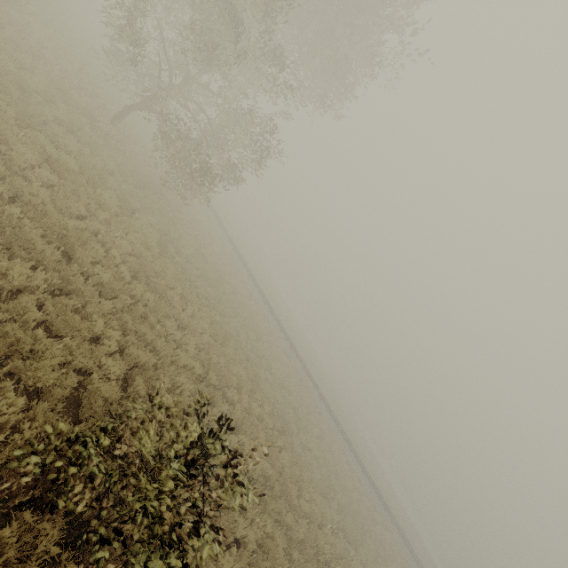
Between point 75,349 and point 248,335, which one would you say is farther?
point 248,335

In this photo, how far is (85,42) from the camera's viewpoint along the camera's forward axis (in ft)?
73.3

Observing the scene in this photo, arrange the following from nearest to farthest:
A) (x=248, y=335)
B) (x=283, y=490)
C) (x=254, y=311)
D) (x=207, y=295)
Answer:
1. (x=283, y=490)
2. (x=207, y=295)
3. (x=248, y=335)
4. (x=254, y=311)

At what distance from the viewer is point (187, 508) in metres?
3.17

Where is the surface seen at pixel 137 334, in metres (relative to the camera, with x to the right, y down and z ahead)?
(-4.18, 1.43, 8.09)

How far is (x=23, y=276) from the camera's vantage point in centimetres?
562

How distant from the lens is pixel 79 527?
14.8ft

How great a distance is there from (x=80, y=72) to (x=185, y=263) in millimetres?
12612

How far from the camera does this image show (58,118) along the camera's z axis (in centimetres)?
1072

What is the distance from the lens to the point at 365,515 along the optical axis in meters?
18.8

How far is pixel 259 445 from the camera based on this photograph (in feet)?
36.6

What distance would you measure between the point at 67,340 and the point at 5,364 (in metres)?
1.09

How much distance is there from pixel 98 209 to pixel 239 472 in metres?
10.2

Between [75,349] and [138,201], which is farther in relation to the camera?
[138,201]

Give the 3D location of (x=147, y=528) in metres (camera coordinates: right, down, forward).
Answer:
(-1.70, 3.05, 3.54)

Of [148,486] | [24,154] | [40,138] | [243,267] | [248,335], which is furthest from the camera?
[243,267]

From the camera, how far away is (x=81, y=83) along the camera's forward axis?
15523 mm

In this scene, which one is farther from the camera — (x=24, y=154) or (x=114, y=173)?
(x=114, y=173)

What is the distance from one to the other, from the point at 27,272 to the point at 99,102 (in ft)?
57.2

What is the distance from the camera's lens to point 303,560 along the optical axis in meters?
9.16
